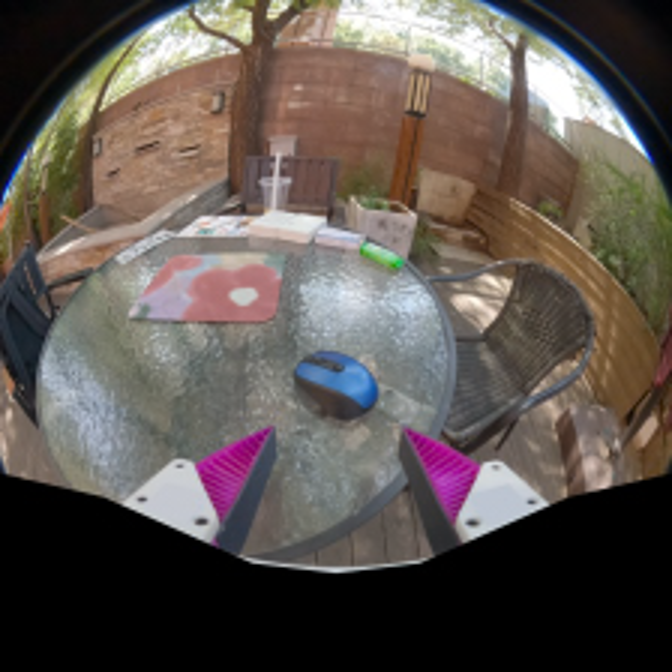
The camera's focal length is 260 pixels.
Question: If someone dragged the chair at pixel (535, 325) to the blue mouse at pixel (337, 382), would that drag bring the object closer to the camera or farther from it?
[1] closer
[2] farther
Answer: 1

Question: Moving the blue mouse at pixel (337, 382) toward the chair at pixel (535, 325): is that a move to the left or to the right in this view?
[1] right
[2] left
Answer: 1

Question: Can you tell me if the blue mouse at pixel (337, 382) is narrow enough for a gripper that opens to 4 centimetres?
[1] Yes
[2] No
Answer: 2

